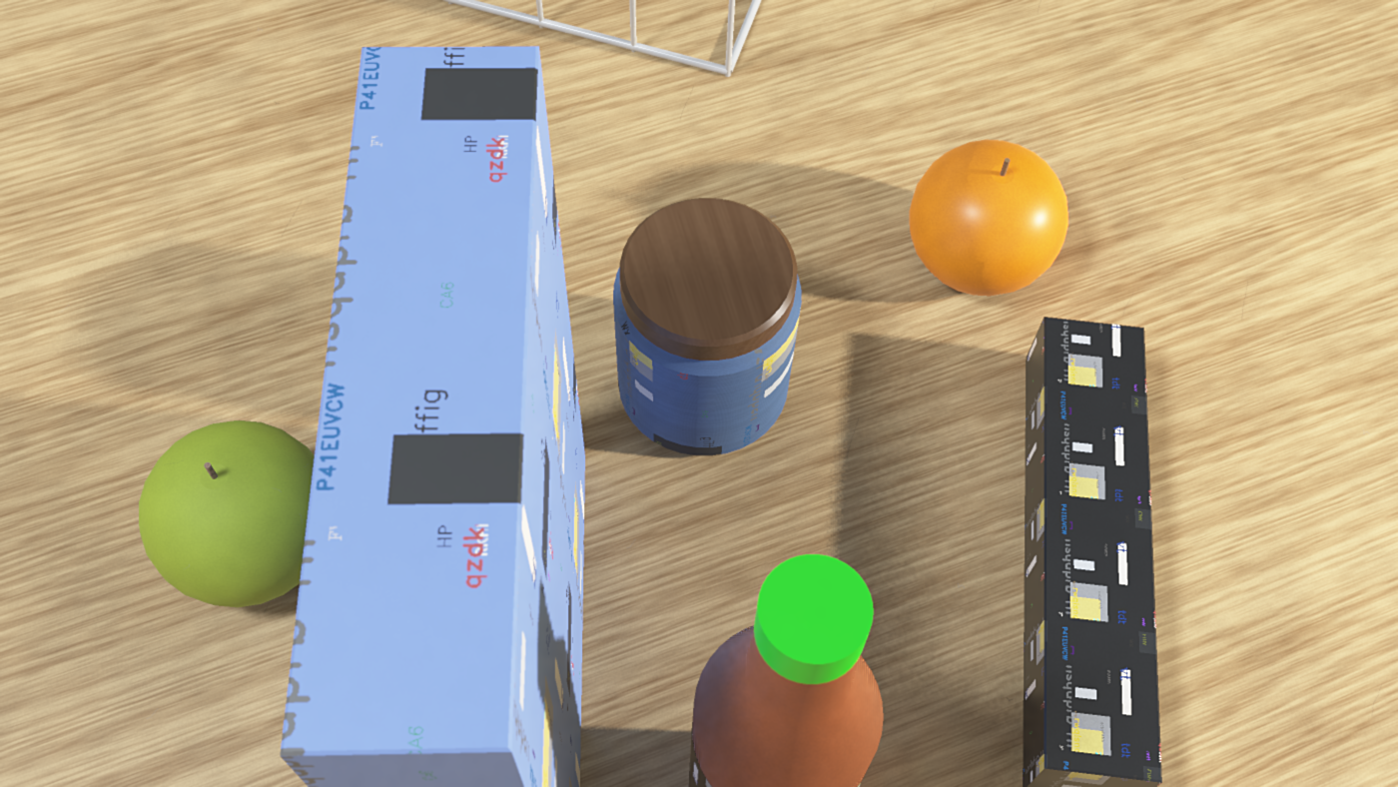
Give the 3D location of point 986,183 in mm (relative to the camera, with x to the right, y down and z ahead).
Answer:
(129, -94, 642)

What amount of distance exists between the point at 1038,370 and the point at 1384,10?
33.3 cm

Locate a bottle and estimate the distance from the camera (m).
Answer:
[792,686], 0.384 m

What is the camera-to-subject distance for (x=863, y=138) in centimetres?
73.7

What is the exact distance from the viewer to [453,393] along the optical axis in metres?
0.35

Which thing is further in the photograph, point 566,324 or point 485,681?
point 566,324

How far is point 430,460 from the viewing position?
1.136ft

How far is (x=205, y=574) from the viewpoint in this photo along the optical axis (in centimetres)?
56.0

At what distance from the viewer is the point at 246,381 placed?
66.2cm

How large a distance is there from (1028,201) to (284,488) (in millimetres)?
343

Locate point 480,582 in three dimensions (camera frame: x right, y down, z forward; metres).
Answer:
(-0.050, 0.044, 0.331)

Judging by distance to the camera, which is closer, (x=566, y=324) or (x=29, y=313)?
(x=566, y=324)

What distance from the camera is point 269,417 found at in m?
0.65

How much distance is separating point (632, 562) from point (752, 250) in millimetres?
147

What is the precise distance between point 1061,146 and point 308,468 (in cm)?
41.0

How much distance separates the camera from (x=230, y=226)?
703mm

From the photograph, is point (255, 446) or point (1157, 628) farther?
point (1157, 628)

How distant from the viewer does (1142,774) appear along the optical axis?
544 millimetres
